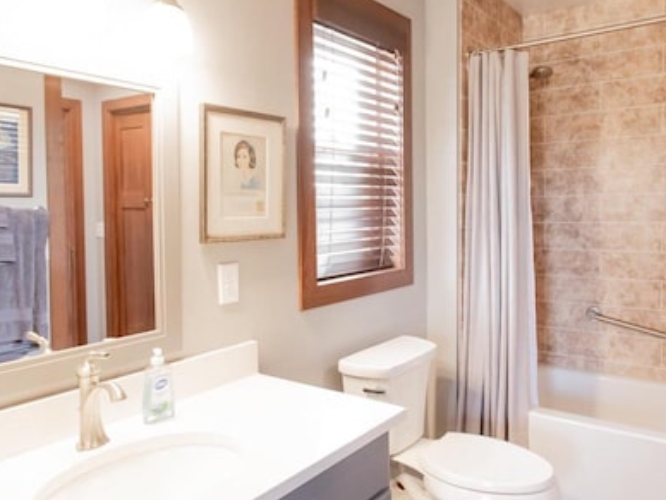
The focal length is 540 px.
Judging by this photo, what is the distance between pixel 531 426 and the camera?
2.36 m

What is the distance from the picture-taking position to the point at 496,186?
7.67 feet

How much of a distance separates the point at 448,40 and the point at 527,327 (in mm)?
1358

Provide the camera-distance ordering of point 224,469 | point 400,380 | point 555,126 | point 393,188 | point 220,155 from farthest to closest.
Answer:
point 555,126 → point 393,188 → point 400,380 → point 220,155 → point 224,469

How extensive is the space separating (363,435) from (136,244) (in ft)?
2.41

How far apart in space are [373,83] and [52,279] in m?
1.44

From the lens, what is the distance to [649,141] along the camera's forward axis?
2635 millimetres

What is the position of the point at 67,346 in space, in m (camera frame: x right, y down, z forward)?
(-0.59, 0.22, 1.27)

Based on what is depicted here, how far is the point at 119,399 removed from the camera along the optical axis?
1.21 metres

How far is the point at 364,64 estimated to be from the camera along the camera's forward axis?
2145 millimetres

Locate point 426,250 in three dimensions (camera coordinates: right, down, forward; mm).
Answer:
(453, -1, 2537)

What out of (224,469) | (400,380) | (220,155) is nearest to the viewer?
(224,469)

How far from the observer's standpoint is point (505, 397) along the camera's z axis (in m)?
2.37

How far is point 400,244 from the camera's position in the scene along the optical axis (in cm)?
237

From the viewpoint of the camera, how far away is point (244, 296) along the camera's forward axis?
1.67 m

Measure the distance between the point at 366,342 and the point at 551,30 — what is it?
2.11m

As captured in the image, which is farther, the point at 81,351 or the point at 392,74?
the point at 392,74

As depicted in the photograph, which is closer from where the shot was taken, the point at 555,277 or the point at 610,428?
the point at 610,428

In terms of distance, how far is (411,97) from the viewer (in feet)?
7.80

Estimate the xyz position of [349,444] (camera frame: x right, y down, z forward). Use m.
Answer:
(0.04, 0.41, 1.16)

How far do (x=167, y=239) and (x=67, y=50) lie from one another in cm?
49

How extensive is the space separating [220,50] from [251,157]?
0.31m

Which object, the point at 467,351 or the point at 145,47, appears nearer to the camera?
the point at 145,47
